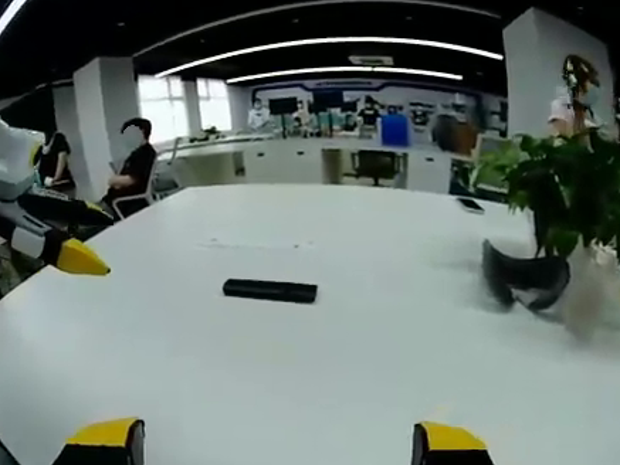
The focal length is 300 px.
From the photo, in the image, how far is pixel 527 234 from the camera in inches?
27.69

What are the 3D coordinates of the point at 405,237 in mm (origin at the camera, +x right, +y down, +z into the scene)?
(218, 7, 664)

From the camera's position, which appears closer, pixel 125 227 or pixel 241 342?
pixel 241 342

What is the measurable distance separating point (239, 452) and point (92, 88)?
3.850 m

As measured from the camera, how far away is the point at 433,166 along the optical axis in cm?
234.7

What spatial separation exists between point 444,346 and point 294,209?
1.987 feet

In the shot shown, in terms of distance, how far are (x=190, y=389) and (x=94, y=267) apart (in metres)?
0.175

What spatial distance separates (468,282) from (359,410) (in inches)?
13.19

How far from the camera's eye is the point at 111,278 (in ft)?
1.724

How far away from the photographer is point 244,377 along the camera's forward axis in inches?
11.87

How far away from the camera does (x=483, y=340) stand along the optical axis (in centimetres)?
34.3

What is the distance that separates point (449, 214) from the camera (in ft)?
2.686

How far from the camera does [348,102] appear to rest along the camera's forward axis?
4.695m

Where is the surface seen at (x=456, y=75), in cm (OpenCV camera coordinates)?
(253.0, -275.2, 417.0)

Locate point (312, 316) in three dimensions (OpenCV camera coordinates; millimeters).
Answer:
(5, 118, 407)

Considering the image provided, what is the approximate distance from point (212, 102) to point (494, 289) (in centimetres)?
548.8

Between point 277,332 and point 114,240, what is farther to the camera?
point 114,240

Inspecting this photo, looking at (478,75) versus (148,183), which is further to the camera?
(478,75)

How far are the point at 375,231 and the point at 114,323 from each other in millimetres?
574

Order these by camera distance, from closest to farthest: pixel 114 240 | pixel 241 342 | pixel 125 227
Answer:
pixel 241 342 < pixel 114 240 < pixel 125 227

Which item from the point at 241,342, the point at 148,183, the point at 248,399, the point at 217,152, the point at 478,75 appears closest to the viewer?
the point at 248,399

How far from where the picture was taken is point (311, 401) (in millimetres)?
272

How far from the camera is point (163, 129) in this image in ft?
13.410
